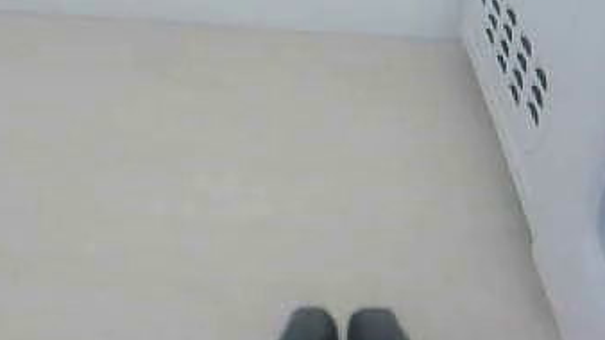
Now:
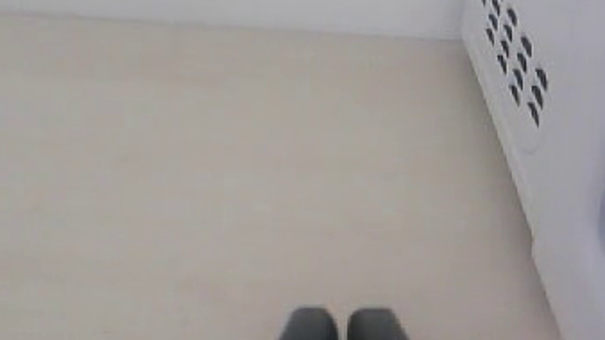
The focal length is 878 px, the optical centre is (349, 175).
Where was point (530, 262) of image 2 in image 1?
[530, 262]
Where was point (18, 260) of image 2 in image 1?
[19, 259]
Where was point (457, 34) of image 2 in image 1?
[457, 34]
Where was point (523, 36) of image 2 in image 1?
[523, 36]
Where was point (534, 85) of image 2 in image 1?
[534, 85]
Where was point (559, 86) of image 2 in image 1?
[557, 88]
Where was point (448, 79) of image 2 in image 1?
[448, 80]
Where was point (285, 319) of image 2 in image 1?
[284, 320]
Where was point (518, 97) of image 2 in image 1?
[518, 97]
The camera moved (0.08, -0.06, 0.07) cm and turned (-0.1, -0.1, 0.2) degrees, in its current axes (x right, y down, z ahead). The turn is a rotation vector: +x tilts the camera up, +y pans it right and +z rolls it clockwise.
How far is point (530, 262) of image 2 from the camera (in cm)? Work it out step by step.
Same point in image 1: (530, 262)
Lens distortion: small
Corrected for the turn = (530, 262) rotated by (0.1, 0.1, -0.2) degrees = (532, 260)
Parallax in x = 532 - 530 = 2 px, too small to triangulate
Depth by eye ≈ 46.2 cm
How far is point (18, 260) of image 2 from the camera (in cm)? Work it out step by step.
Same point in image 1: (19, 259)
Lens distortion: small
Corrected for the turn = (19, 259) rotated by (0.1, 0.1, -0.2) degrees = (21, 259)
Parallax in x = 21 - 18 = 3 px, too small to triangulate
Depth by eye ≈ 43.2 cm
